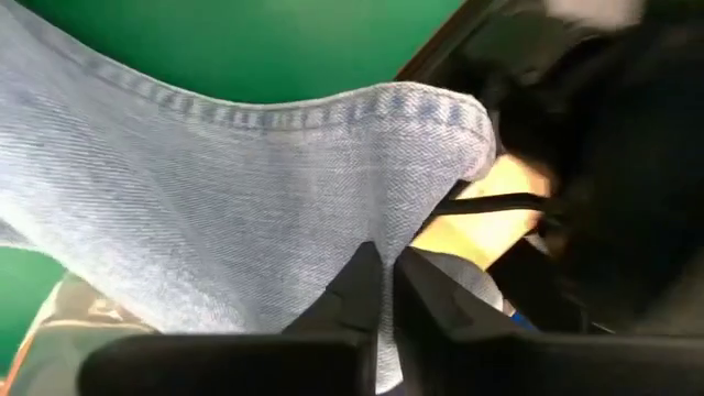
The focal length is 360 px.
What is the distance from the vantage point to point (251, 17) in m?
0.140

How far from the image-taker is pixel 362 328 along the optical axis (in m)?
0.056

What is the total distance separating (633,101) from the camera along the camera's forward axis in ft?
0.255

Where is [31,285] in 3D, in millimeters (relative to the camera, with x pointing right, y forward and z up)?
(-150, 166, -41)

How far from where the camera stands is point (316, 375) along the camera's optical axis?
1.35 inches

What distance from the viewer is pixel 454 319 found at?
60 millimetres

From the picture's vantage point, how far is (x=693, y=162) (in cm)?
6.9

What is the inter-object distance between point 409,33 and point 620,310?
0.454ft

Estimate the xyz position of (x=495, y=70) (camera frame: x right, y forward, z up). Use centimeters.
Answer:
(5.5, 13.3, 4.9)

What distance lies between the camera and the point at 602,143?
3.39 inches

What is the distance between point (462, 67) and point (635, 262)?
103 millimetres

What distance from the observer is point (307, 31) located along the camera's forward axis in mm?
151

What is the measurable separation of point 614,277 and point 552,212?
2.4cm

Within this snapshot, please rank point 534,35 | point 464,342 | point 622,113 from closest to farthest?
point 464,342, point 622,113, point 534,35

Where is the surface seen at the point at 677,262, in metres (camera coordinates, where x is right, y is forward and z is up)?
(0.066, 0.071, -0.013)

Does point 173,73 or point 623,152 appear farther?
point 173,73

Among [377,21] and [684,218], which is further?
[377,21]

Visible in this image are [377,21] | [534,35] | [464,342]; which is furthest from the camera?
[377,21]

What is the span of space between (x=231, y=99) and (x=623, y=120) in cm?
13.8

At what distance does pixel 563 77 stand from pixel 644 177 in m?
0.050

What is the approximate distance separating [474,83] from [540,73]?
0.035 metres

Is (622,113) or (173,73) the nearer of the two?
(622,113)

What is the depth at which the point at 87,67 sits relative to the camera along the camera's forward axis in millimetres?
130
